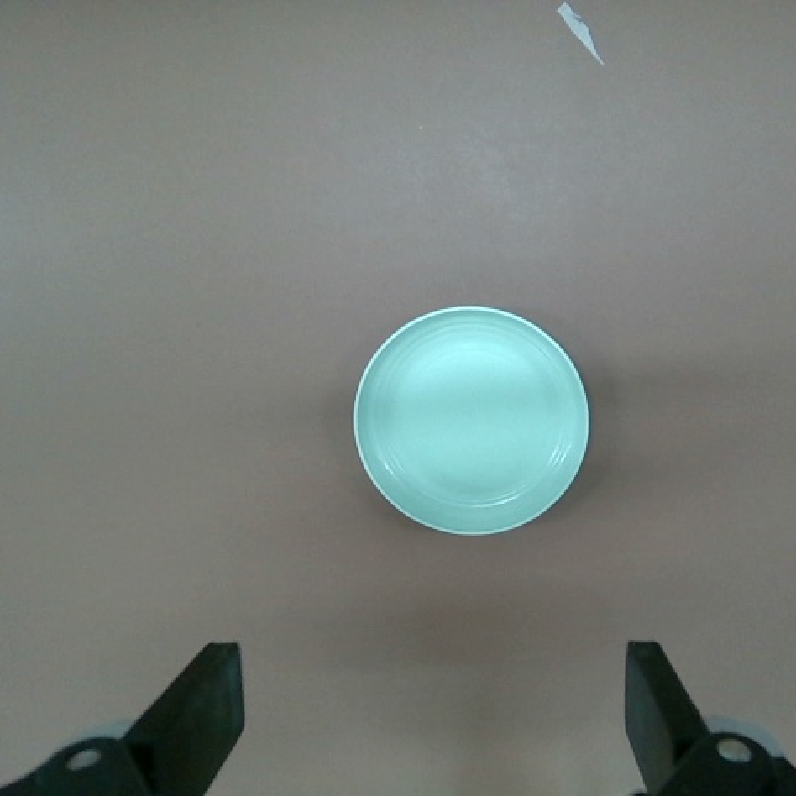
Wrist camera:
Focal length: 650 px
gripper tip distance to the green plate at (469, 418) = 40 centimeters
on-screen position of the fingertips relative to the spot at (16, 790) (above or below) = above
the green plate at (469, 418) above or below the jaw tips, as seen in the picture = above
